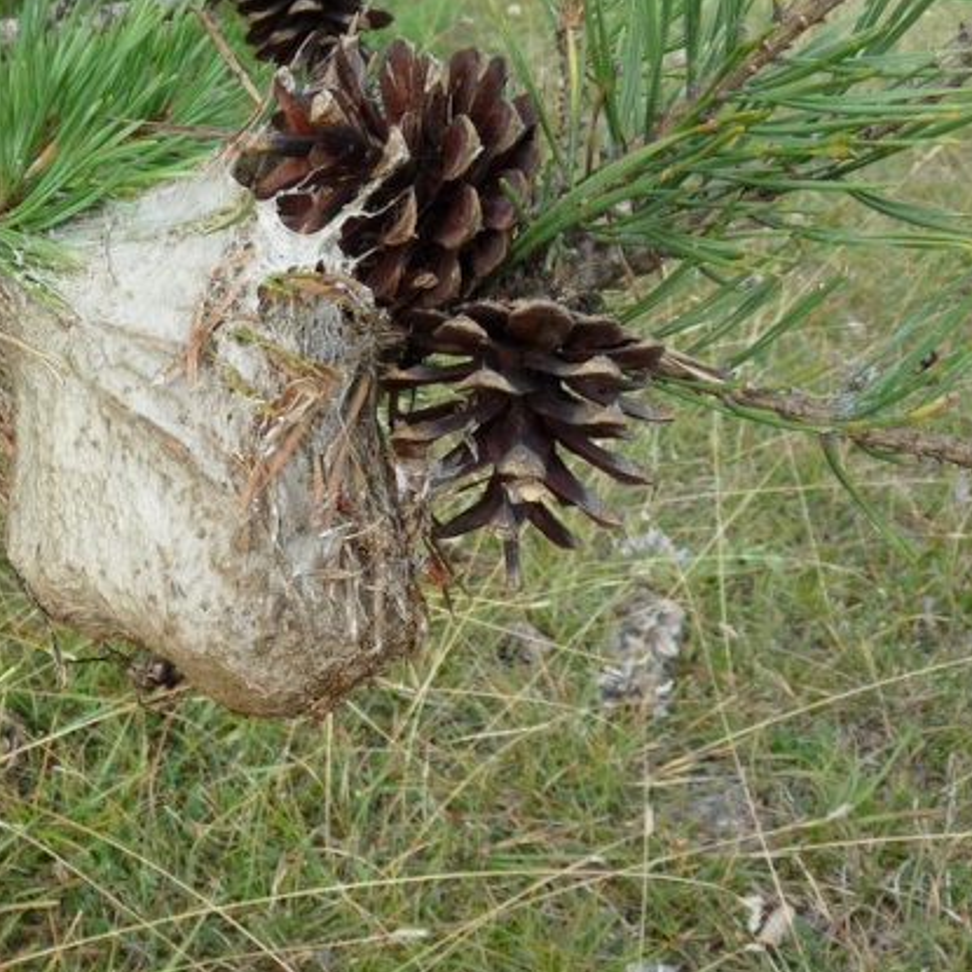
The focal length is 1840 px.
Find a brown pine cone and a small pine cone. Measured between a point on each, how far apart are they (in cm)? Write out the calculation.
Brown pine cone: at (408, 165), depth ~ 37.2 cm
Small pine cone: at (523, 411), depth ~ 38.5 cm
Offset across the image ~ 5.5 cm
Depth offset = 38.5 - 37.2 = 1.3 cm
Total distance = sqrt(offset across the image**2 + depth offset**2) = sqrt(5.5**2 + 1.3**2) = 5.7 cm
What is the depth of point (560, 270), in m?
0.39
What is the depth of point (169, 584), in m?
0.42
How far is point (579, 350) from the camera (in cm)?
37.7
